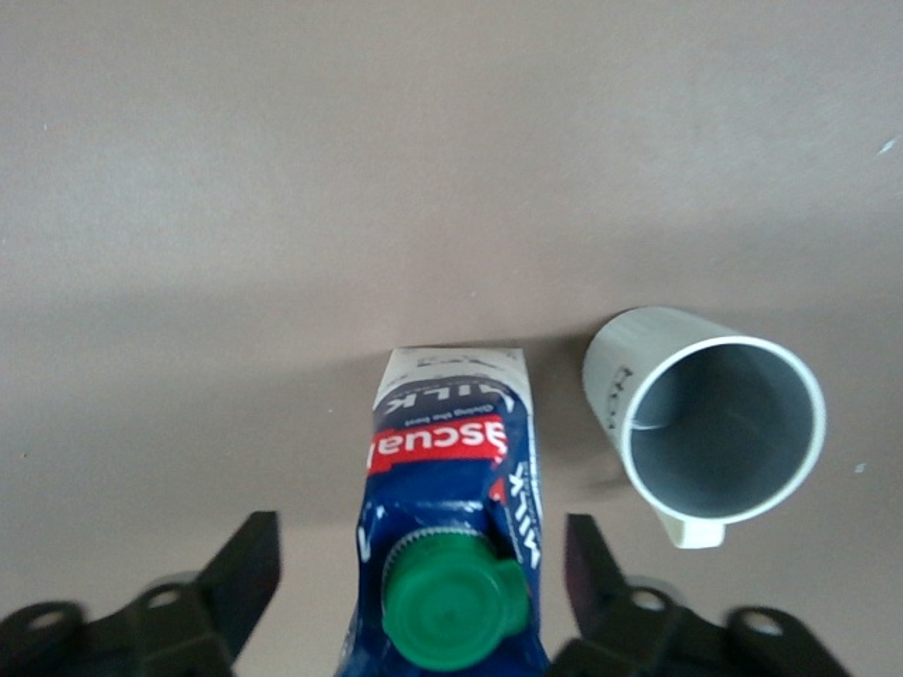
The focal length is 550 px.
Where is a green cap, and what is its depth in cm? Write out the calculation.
Location: (455, 610)
Opposite edges: (382, 596), (529, 603)
Size in pixels = √((529 - 382)² + (603 - 596)²) = 147 px
True size ≈ 3.5 cm
Depth = focal length · true size / size in pixels = 550 · 3.5 / 147 = 13.1 cm
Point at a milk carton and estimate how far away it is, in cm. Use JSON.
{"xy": [447, 528], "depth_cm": 13.4}
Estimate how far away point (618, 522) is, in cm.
33.9
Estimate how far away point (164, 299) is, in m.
0.32
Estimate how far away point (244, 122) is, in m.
0.29
